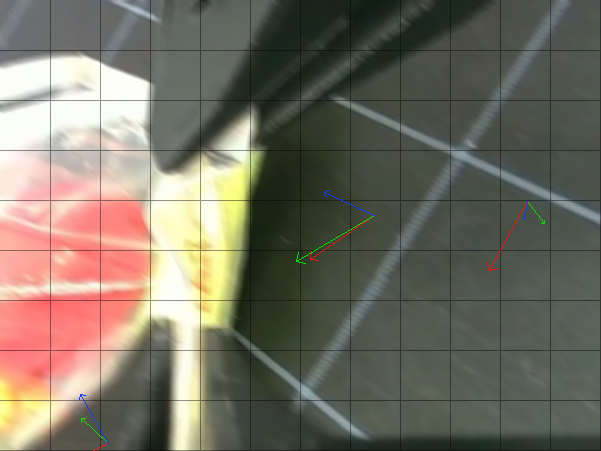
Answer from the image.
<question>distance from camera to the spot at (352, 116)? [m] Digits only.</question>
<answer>0.311</answer>
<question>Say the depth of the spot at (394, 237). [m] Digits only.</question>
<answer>0.284</answer>
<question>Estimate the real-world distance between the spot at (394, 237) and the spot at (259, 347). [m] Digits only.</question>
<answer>0.070</answer>
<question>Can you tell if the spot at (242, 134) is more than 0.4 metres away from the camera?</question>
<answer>nope</answer>
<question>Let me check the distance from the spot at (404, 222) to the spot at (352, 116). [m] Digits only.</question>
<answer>0.055</answer>
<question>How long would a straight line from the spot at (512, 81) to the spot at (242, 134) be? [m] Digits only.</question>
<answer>0.154</answer>
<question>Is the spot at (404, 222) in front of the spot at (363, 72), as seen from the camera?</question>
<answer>nope</answer>
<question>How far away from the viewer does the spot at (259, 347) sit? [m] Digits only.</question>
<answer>0.294</answer>
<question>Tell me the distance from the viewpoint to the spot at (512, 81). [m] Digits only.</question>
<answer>0.283</answer>
